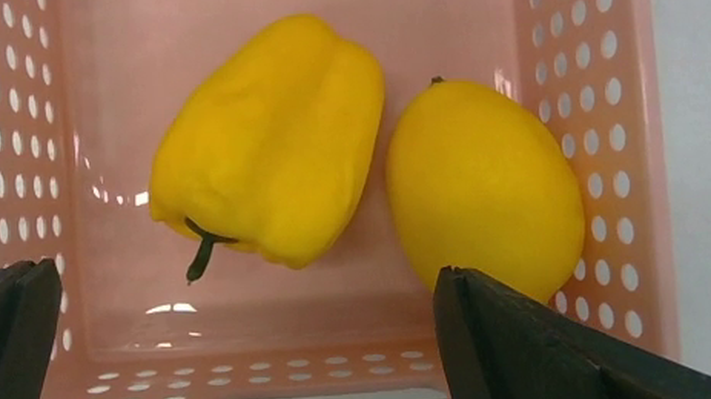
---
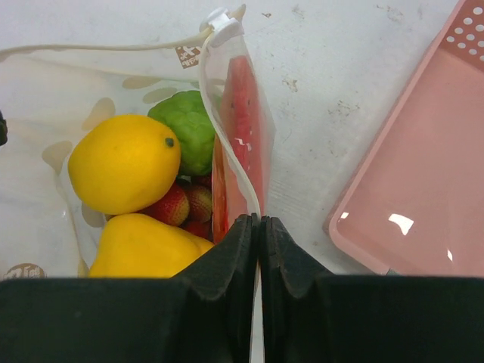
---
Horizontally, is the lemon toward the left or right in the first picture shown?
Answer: right
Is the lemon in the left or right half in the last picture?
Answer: left
